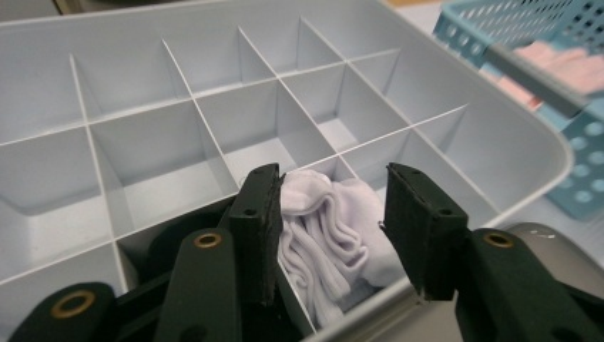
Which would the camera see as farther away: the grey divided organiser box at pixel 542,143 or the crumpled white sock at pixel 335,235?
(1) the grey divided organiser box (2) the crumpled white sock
1
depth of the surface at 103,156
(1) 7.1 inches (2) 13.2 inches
1
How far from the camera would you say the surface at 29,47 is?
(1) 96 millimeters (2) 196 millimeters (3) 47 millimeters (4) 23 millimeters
2
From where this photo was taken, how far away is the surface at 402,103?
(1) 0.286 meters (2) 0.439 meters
1
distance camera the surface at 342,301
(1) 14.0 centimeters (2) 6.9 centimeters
1
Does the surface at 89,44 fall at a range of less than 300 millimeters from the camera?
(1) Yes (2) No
1
